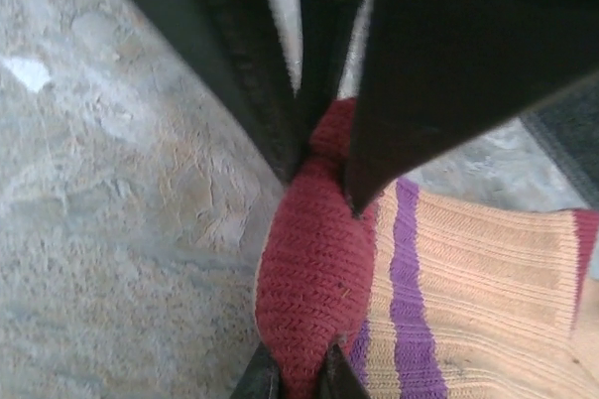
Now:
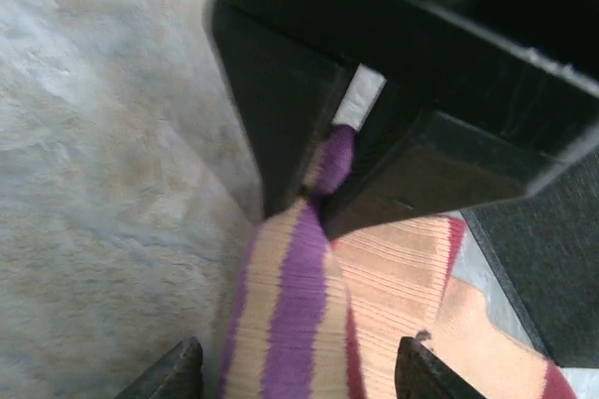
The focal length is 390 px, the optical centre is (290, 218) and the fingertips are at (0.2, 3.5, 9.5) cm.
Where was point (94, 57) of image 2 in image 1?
[152, 96]
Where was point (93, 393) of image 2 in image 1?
out of view
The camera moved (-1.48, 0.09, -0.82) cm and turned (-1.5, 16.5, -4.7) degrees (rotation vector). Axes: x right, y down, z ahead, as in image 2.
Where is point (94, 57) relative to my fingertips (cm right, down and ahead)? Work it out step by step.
Same point in image 1: (152, 96)
Lens distortion: small
With the camera's turn undone = (152, 96) rotated by (1.5, -16.5, 4.7) degrees = (18, 46)
Parallax in x = 18 - 94 = -76 px
Pixels from centre = 18 - 290 = -272 px
Depth = (focal length * move right - pixels from centre * move ahead) / parallax = (390 * (-1.48) - (-272) * (-0.82)) / (-76) = (-577.2 - 223.04) / (-76) = -800.24 / (-76) = 10.5 cm
Right of the camera = (x - centre x) * depth / focal length = (94 - 290) * 10.5 / 390 = -5.3 cm
Down from the camera = (y - centre y) * depth / focal length = (57 - 218) * 10.5 / 390 = -4.3 cm
From the fingertips = (right, down, depth) - fingertips = (-5.3, -4.3, 10.5) - (0.2, 3.5, 9.5) = (-5.5, -7.8, 1.0) cm
Would closing now pinch that exact spot? no
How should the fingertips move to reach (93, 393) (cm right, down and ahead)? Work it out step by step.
Same point in image 1: out of view, so can't triangulate
Depth: about 8.3 cm
Right of the camera = (x - centre x) * depth / focal length = (93 - 290) * 8.3 / 390 = -4.2 cm
Down from the camera = (y - centre y) * depth / focal length = (393 - 218) * 8.3 / 390 = 3.7 cm
From the fingertips = (right, down, depth) - fingertips = (-4.2, 3.7, 8.3) - (0.2, 3.5, 9.5) = (-4.4, 0.2, -1.2) cm
Would closing now pinch that exact spot? maybe
